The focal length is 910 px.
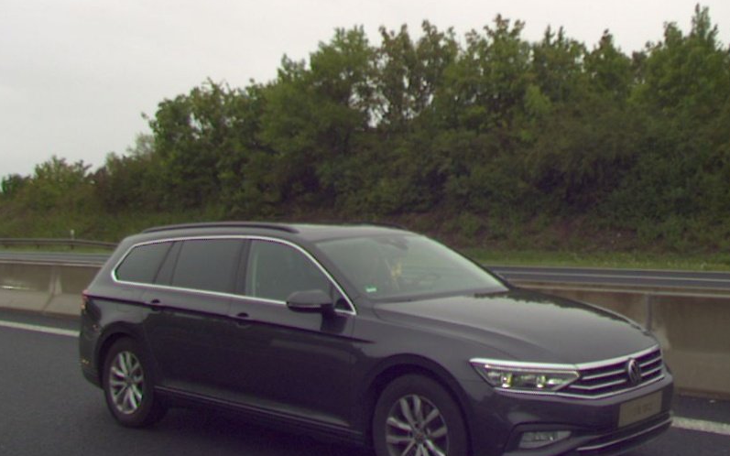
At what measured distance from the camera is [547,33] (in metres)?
41.8

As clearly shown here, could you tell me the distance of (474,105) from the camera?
1638 inches

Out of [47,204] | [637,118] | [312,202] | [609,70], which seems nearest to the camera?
[637,118]

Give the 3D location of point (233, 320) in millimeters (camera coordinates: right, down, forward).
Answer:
(-849, 579, 6038)

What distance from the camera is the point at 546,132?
3806cm

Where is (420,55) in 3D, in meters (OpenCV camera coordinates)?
(2.75, -8.06, 43.59)

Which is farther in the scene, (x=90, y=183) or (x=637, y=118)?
(x=90, y=183)

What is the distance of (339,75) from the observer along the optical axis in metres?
46.5

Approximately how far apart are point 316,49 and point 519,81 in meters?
11.2

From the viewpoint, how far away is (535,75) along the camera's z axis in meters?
39.3

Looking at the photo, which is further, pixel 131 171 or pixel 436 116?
pixel 131 171

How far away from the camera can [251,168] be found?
4949 centimetres

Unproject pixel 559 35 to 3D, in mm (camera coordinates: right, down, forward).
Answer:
(9067, -8714, 41763)

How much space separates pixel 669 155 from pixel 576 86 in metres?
8.89

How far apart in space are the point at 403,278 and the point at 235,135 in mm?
47309

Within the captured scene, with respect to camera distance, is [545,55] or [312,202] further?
[312,202]

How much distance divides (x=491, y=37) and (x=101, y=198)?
3179cm

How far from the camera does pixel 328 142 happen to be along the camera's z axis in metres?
46.0

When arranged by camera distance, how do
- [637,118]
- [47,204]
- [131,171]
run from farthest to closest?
1. [47,204]
2. [131,171]
3. [637,118]

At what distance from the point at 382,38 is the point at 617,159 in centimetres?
1521

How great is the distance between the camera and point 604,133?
34219 mm

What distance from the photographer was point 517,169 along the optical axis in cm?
3802

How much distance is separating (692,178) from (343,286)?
92.9ft
